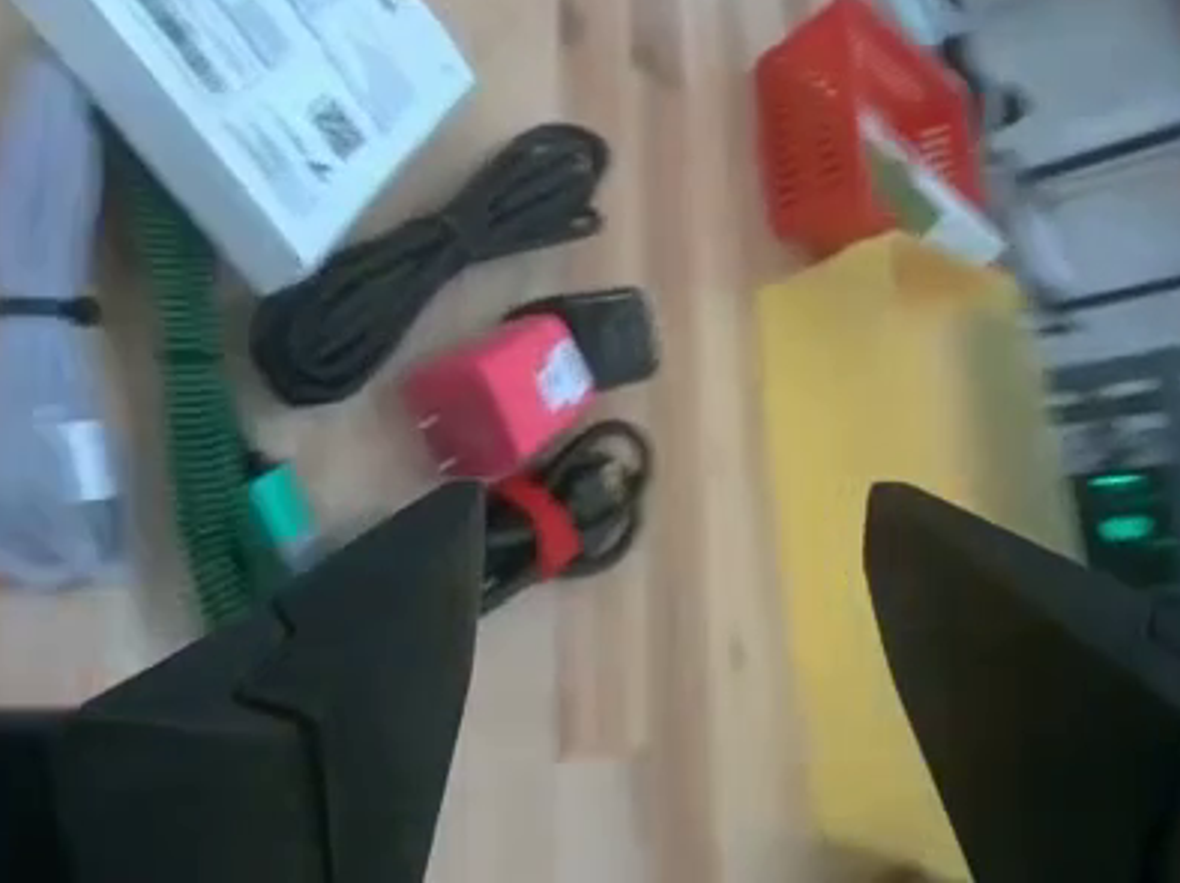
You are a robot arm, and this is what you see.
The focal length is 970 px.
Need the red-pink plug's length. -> 5.0 cm
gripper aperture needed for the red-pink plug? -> 3.5 cm
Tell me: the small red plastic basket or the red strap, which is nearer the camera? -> The red strap
